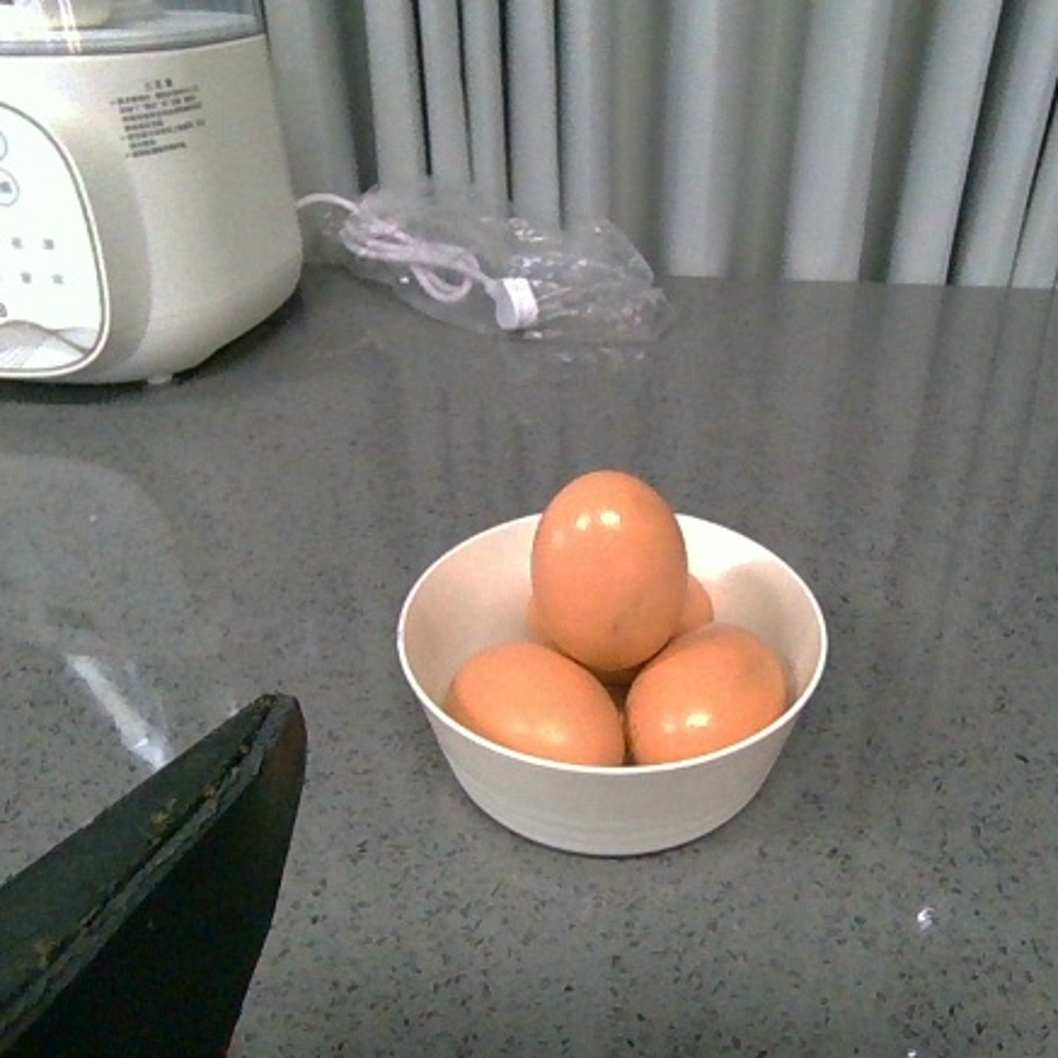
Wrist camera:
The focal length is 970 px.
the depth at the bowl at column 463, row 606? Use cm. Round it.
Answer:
30
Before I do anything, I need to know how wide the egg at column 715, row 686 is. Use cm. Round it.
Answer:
4
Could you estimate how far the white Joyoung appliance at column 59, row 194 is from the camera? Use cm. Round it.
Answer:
43
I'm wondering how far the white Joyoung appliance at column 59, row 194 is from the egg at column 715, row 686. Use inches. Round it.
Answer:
15
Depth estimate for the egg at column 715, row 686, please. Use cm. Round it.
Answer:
25
